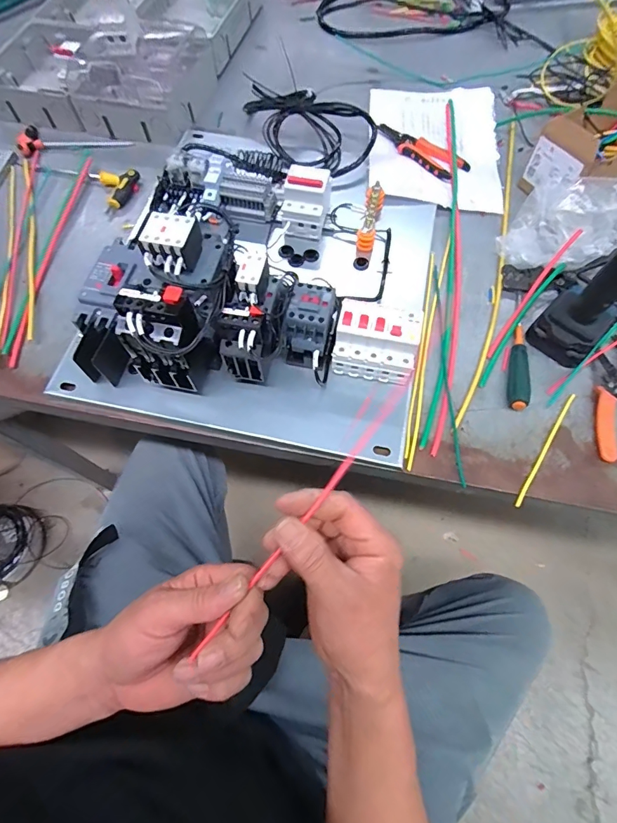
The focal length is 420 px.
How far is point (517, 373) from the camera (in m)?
0.505
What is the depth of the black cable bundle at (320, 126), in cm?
67.6
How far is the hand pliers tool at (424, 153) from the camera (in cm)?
67.9
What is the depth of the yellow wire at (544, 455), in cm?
47.8
